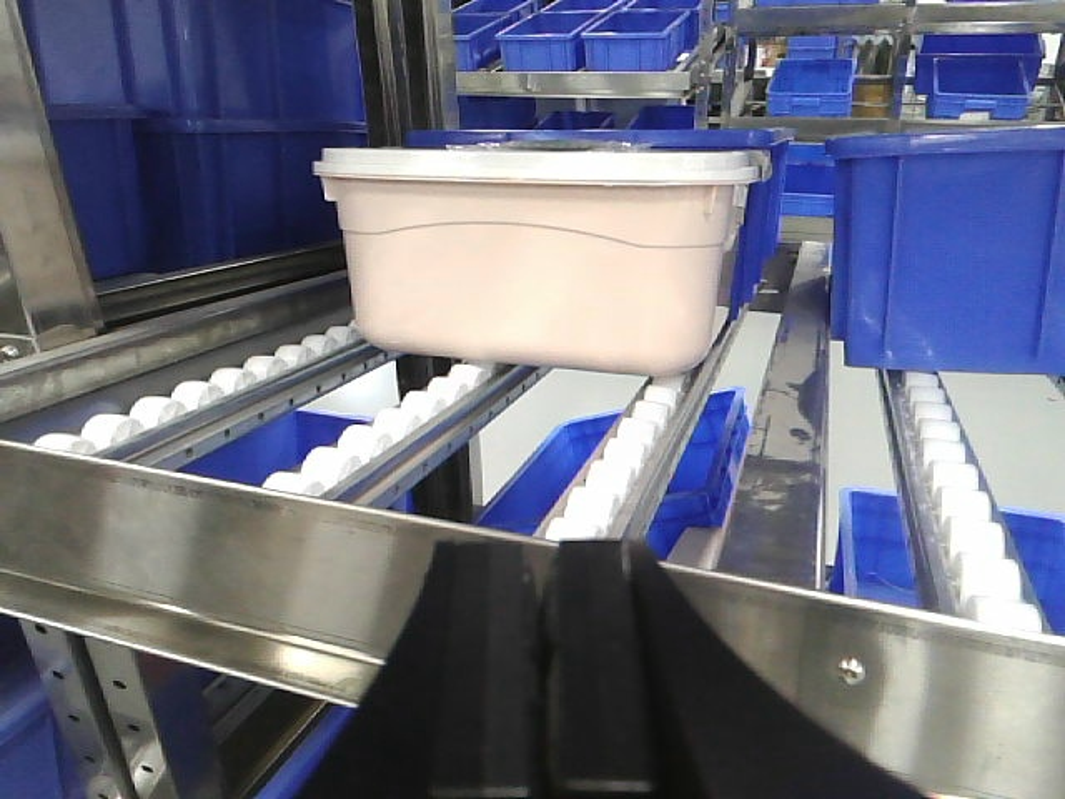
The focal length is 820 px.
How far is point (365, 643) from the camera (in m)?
0.349
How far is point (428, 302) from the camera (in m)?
0.596
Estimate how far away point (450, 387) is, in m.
0.564
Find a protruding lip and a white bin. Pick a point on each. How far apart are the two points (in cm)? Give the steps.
Protruding lip: pixel (533, 165), depth ≈ 52.0 cm
White bin: pixel (539, 252), depth ≈ 55.0 cm
Difference across the image ≈ 5.0 cm
Depth difference = 55.0 − 52.0 = 3.0 cm
Distance = √(difference across the image² + depth difference²) = √(5.0² + 3.0²) = 5.8 cm
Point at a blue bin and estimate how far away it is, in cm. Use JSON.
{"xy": [957, 252], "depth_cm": 57.4}
